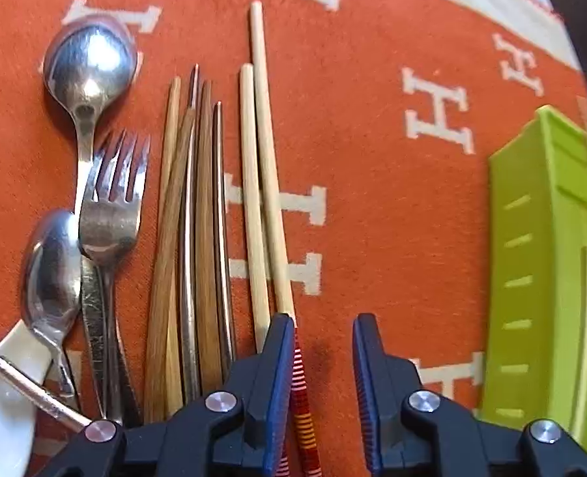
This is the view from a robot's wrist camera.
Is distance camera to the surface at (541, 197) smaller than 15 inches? Yes.
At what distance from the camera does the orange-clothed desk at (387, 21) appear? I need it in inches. Roughly 8.0 inches.
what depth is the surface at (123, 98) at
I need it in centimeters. Roughly 14.5 centimeters.
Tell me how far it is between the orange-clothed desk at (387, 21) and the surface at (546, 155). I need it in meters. Roughly 0.119 meters.
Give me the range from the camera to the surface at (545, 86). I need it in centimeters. Roughly 25.4 centimeters.
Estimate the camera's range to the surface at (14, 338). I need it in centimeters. Roughly 10.9 centimeters.
